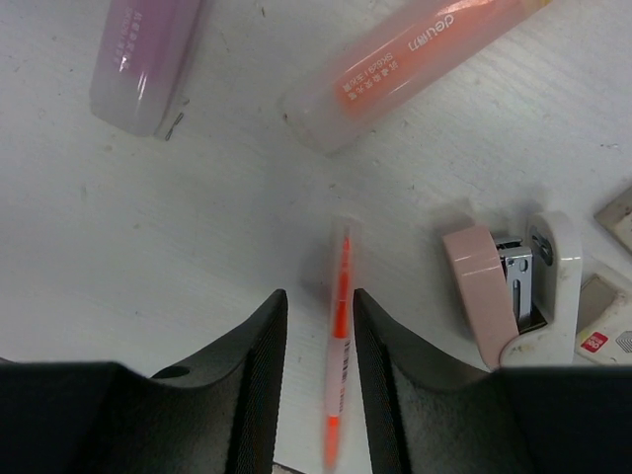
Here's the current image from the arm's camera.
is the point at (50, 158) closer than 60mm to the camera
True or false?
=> False
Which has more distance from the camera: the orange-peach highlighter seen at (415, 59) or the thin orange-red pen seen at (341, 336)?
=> The thin orange-red pen
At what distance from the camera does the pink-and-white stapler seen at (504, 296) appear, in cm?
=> 13.6cm
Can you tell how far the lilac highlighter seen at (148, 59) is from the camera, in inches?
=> 4.8in
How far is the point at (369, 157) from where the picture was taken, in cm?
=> 14.0cm
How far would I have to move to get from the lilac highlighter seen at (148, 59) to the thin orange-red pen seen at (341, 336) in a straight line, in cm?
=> 12.6cm
